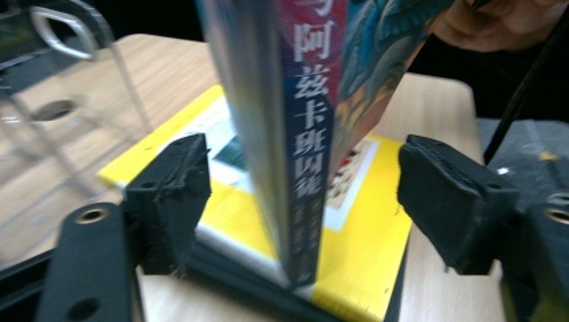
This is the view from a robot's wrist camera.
farther target (the point at (79, 199), the point at (250, 302)) = point at (79, 199)
farther target (the point at (181, 172), the point at (487, 18)) = point at (487, 18)
farther target (the point at (204, 46), the point at (295, 301)) = point at (204, 46)
the point at (104, 102) range from camera (m) = 0.311
measured distance the point at (204, 46) to the point at (79, 199) (m) = 0.347
direct distance the point at (295, 301)–the point at (181, 172) (m) = 0.124
point-to-point distance the point at (104, 102)–the point at (487, 18) (m) = 0.361
